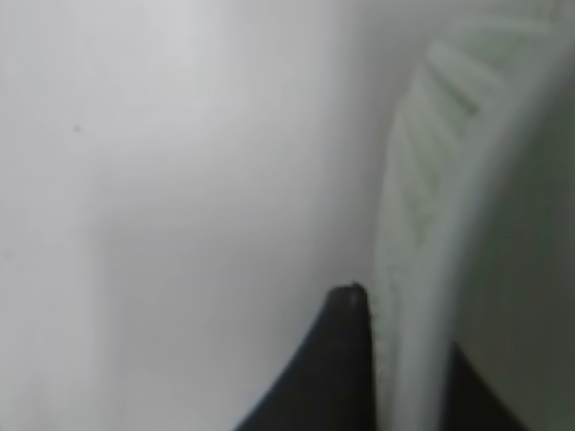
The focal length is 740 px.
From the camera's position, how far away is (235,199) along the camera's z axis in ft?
0.54

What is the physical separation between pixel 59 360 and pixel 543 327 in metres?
0.11

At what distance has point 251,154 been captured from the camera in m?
0.16

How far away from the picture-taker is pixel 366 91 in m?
0.16

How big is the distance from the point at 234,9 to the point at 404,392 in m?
0.09

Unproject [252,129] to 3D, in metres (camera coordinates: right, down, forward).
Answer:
(-0.007, -0.018, 0.158)

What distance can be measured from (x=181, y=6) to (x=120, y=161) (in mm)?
35

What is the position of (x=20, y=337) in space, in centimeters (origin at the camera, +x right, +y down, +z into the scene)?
(-5.8, 2.6, 17.4)

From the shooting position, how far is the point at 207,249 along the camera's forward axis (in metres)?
0.17

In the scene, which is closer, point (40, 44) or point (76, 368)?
point (40, 44)

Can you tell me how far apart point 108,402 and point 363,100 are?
0.09 meters

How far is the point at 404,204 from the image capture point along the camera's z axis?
164 millimetres

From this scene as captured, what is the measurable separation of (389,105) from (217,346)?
0.218 feet

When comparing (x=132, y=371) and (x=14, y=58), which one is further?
(x=132, y=371)

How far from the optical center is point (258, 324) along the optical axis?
172mm

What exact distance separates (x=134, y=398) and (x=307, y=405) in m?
0.10

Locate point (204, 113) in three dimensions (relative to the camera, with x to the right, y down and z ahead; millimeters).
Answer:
(-17, -21, 157)

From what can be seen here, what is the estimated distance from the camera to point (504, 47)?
0.15m

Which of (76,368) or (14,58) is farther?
(76,368)

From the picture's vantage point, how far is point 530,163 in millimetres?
154

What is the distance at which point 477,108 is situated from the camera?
157mm
